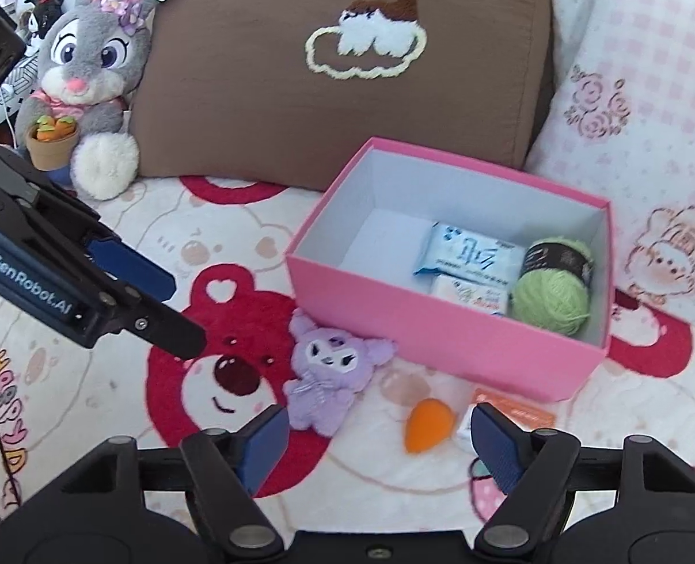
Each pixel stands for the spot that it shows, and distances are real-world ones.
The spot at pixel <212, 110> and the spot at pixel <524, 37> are 41.8 cm apart.
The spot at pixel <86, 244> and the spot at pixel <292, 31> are 41.1 cm apart.
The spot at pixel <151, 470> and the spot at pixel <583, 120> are 47.1 cm apart.
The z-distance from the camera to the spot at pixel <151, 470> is 8.0 cm.
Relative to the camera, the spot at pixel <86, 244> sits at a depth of 20.3 cm.
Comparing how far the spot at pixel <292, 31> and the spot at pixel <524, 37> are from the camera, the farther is the spot at pixel <292, 31>.
